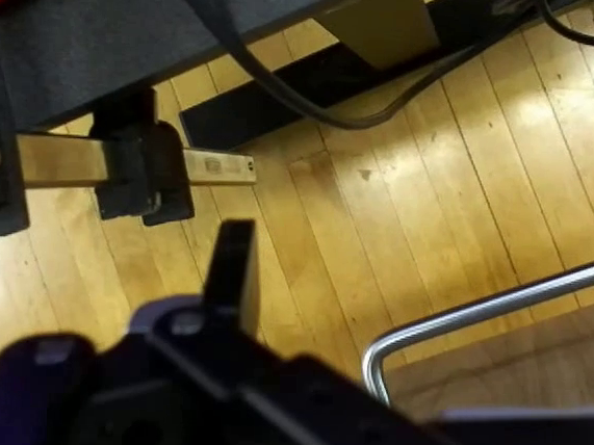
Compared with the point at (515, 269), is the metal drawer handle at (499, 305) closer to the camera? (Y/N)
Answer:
Y.
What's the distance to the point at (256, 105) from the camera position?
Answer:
97 centimetres.
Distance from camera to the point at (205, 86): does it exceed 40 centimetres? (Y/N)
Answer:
Y.
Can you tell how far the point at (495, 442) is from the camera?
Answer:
9 centimetres.
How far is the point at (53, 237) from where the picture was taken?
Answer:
114 centimetres.
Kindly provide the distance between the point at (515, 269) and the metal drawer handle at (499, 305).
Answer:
74 centimetres.
